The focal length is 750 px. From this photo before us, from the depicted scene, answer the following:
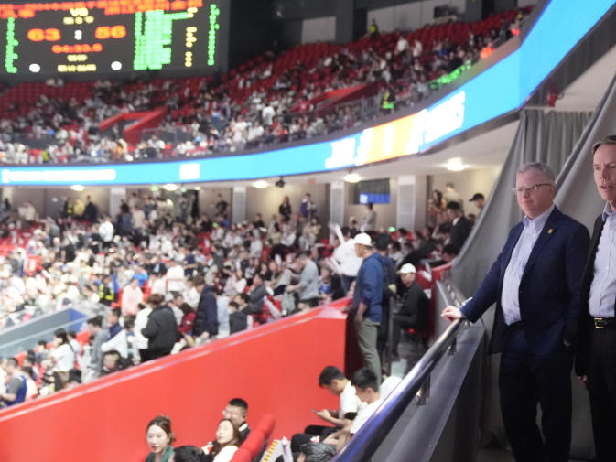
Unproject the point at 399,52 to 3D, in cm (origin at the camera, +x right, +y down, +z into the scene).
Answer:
(273, -532, 2214)

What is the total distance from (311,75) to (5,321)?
45.8 ft

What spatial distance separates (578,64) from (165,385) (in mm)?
4764

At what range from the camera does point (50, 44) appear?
94.2ft

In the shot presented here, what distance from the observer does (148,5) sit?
26.7 meters

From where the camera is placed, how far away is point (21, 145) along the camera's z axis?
25.2 m

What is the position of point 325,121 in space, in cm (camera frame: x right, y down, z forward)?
(39, -245, 1666)

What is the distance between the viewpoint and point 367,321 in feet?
22.4

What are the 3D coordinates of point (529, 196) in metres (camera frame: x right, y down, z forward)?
(0.89, -0.14, 2.97)

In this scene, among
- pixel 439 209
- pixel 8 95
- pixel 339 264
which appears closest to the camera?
pixel 339 264

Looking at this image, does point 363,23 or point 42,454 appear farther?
point 363,23

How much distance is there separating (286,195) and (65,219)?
859cm

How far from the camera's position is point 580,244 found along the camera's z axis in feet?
9.33

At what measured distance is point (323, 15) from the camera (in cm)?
2743

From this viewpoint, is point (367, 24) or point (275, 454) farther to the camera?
point (367, 24)

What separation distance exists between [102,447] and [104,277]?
32.5ft

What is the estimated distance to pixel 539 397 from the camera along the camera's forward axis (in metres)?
2.96

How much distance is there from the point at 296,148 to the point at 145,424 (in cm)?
1072

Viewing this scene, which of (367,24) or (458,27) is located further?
(367,24)

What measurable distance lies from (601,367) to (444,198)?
1507 centimetres

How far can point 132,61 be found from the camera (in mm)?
27404

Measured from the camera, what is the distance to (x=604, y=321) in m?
2.49

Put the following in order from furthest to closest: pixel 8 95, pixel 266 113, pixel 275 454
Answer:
pixel 8 95 > pixel 266 113 > pixel 275 454
